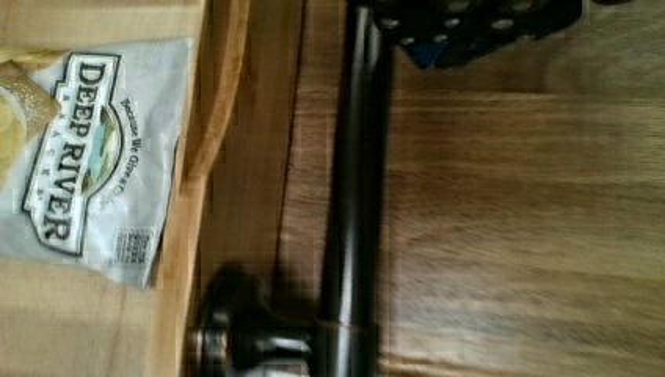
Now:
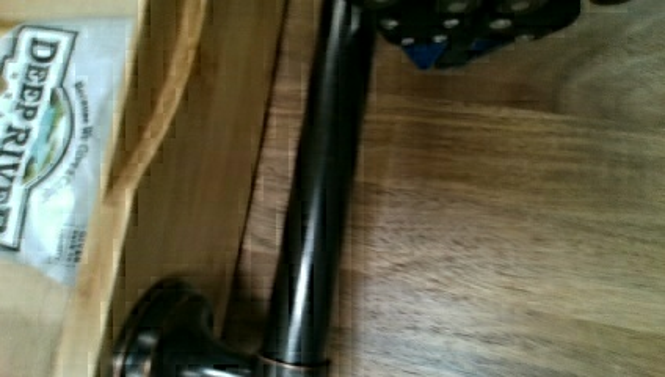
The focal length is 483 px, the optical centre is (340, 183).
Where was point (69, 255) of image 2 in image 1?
[126, 256]
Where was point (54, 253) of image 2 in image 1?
[113, 256]
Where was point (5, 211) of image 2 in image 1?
[67, 220]
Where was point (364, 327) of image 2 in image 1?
[389, 297]
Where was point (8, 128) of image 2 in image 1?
[65, 145]
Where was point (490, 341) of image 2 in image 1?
[500, 299]
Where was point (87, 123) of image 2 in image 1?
[135, 136]
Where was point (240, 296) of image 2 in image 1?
[280, 282]
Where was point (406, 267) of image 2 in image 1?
[420, 241]
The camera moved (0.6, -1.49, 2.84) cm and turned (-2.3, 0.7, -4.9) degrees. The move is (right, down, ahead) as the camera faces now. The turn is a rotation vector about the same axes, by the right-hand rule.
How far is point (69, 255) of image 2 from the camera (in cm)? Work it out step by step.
Match in image 1: (126, 256)
Lens distortion: small
Corrected for the turn = (126, 256) rotated by (2.3, -0.7, 4.9) degrees = (115, 218)
Disparity in x = 115 - 69 = 46 px
Pixels from centre = 115 - 340 = -225 px
Depth = (focal length * move right - pixels from centre * move ahead) / disparity = (483 * 0.6 - (-225) * 2.84) / 46 = (289.8 - (-639)) / 46 = 928.8 / 46 = 20.2 cm
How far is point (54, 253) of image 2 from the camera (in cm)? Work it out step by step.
Match in image 1: (113, 256)
Lens distortion: small
Corrected for the turn = (113, 256) rotated by (2.3, -0.7, 4.9) degrees = (102, 217)
Disparity in x = 102 - 54 = 48 px
Pixels from centre = 102 - 340 = -238 px
Depth = (focal length * move right - pixels from centre * move ahead) / disparity = (483 * 0.6 - (-238) * 2.84) / 48 = (289.8 - (-675.92)) / 48 = 965.72 / 48 = 20.1 cm
